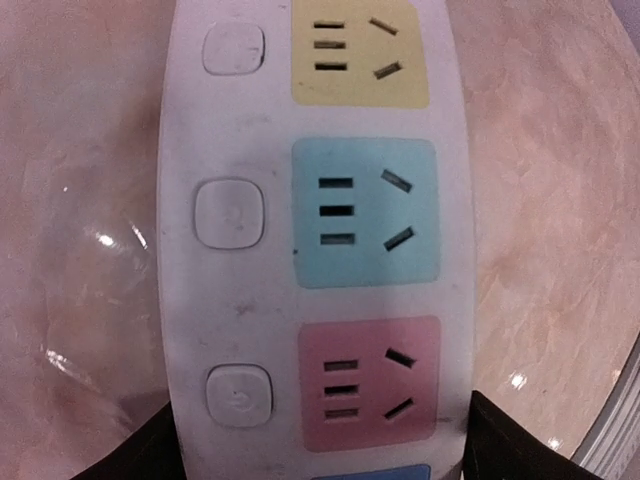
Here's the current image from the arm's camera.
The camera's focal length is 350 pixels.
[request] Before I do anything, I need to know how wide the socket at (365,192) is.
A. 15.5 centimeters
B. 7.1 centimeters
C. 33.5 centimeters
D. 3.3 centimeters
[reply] D.
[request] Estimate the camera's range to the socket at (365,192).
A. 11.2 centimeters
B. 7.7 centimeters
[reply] B.
